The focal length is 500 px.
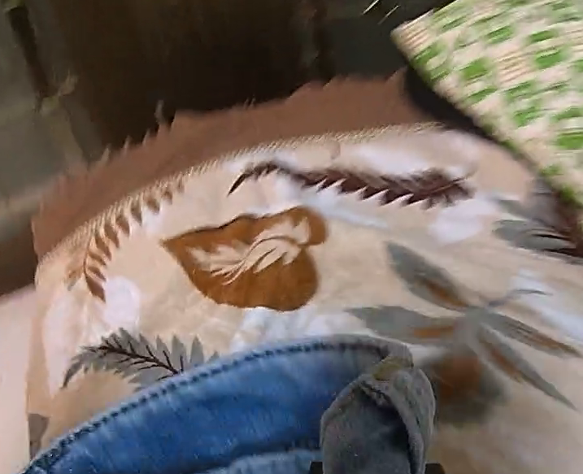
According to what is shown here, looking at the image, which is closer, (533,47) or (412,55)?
(533,47)

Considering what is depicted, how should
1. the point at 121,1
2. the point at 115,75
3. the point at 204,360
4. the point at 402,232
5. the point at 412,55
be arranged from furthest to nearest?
the point at 115,75 > the point at 121,1 > the point at 412,55 > the point at 402,232 > the point at 204,360

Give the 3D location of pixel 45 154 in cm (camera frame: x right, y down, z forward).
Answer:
(-53.2, -19.8, 98.3)

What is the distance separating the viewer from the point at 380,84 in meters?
0.61

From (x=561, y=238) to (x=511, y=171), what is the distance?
0.09m

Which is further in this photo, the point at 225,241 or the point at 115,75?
the point at 115,75

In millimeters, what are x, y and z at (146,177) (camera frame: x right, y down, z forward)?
(-153, -67, 515)

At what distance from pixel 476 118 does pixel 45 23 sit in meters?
0.78

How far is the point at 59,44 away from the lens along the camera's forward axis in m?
0.84

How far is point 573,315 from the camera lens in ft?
1.09

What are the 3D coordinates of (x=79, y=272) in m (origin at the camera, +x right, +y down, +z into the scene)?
(-0.197, 0.025, 0.434)

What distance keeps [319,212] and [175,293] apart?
13.7 cm

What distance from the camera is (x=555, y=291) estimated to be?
1.147 feet

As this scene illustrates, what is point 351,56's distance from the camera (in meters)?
1.01

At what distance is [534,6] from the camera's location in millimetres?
443

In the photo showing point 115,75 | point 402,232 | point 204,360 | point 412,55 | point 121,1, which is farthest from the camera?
point 115,75

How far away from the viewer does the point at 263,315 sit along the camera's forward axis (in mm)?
352

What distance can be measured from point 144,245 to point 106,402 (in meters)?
0.15

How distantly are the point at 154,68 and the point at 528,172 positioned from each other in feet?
2.47

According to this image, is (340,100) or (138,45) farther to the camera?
(138,45)

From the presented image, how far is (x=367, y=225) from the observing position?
41.1cm

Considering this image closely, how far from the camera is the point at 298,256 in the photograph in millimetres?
381

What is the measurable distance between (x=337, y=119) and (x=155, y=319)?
11.95 inches
